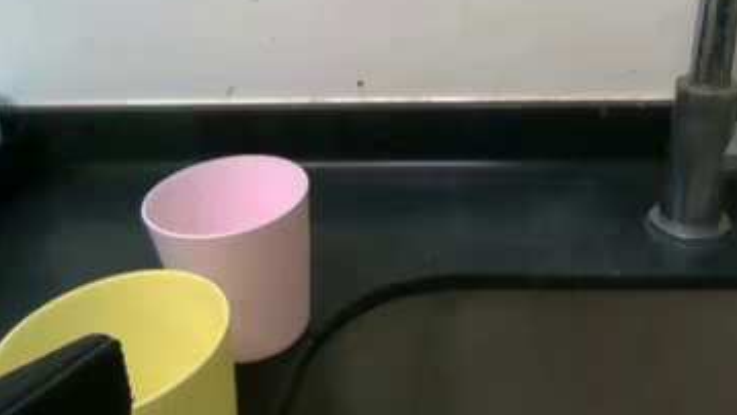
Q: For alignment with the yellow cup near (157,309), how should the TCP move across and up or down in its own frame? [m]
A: It's 0.118 m to the left and 0.102 m down in the gripper's frame.
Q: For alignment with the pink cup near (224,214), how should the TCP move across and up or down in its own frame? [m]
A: Aligning the claw with the pink cup near (224,214) in the end effector's frame takes 0.119 m to the left and 0.113 m down.
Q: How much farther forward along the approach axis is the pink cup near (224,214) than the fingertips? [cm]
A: That'd be 21.2 cm.
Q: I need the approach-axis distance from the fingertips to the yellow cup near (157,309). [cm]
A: Approx. 12.9 cm.
